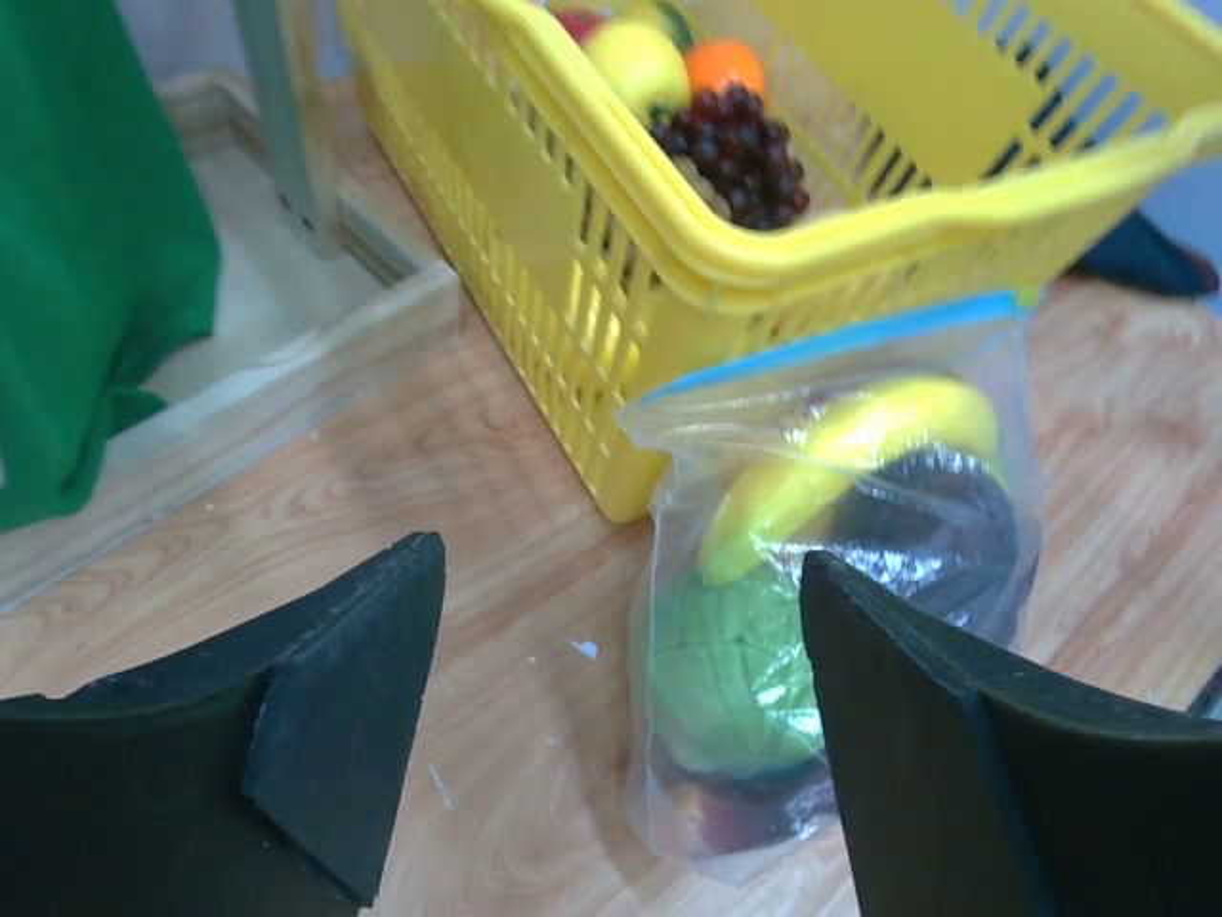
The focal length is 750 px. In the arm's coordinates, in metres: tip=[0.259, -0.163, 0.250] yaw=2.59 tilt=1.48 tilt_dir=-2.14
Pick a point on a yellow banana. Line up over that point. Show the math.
Yellow banana: at (898, 415)
Going straight down, the gripper lands at: (536, 791)
Gap right in the image ~ 0.127 m
Gap up in the image ~ 0.122 m
Image right, in the arm's axes = (cos(yaw), sin(yaw)) = (cos(2.59), sin(2.59)) = (-0.852, 0.524)
Image up, in the arm's axes = (-sin(yaw), cos(yaw)) = (-0.524, -0.852)
Move = gap right * image right + gap up * image up = 0.127 * (-0.852, 0.524) + 0.122 * (-0.524, -0.852) = (-0.172, -0.037) m
Target = tip + move = (0.259, -0.163) + (-0.172, -0.037) = (0.087, -0.200) m
Distance to move = sqrt((-0.172)**2 + (-0.037)**2) = 0.176 m
Lined up before moving (within 0.02 m)? 0.176 >= 0.02, so no
